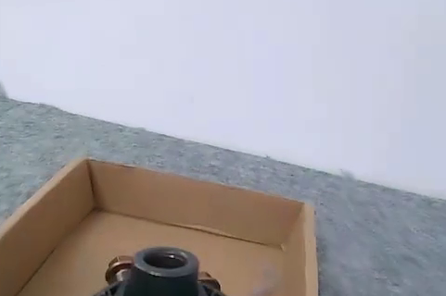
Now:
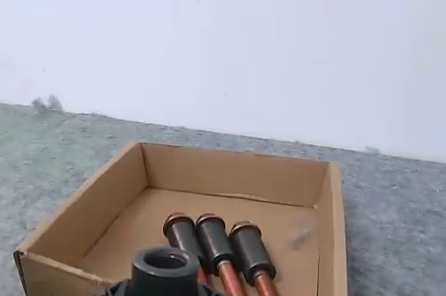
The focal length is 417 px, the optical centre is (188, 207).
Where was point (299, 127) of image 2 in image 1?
[270, 142]
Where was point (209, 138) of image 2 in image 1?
[171, 145]
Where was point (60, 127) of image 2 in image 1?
[1, 118]
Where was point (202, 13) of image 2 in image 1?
[171, 4]
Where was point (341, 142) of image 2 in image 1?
[314, 163]
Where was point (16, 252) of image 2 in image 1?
out of view
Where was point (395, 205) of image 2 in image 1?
[368, 248]
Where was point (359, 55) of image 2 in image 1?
[342, 71]
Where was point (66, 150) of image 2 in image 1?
[3, 150]
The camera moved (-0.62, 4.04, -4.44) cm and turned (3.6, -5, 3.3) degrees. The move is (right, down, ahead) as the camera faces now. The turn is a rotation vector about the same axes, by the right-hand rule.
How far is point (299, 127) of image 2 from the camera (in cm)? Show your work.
Match in image 1: (270, 142)
Lens distortion: small
Corrected for the turn = (270, 142) rotated by (-3.6, 5, -3.3) degrees = (304, 162)
Disparity in y = 162 − 127 = 35 px
Pixels from centre = 162 − 207 = -45 px
Depth = (focal length × move down − pixels from centre × move ahead) / disparity = (417 × 4.04 − (-45) × (-4.44)) / 35 = (1684.68 − 199.8) / 35 = 1484.88 / 35 = 42.4 cm
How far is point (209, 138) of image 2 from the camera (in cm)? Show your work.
Match in image 1: (171, 145)
Lens distortion: small
Corrected for the turn = (171, 145) rotated by (-3.6, 5, -3.3) degrees = (205, 172)
Disparity in y = 172 − 138 = 34 px
Pixels from centre = 172 − 207 = -35 px
Depth = (focal length × move down − pixels from centre × move ahead) / disparity = (417 × 4.04 − (-35) × (-4.44)) / 34 = (1684.68 − 155.4) / 34 = 1529.28 / 34 = 45.0 cm
